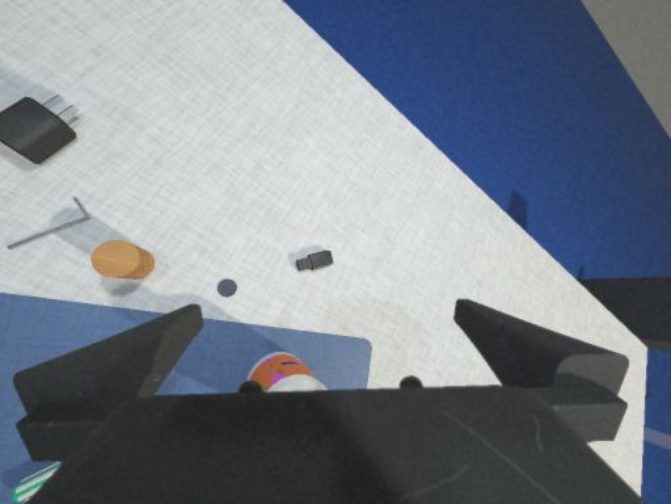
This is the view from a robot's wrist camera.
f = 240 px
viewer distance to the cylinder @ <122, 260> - 8.2 inches
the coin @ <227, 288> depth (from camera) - 11.0 inches
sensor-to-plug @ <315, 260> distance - 12.4 inches
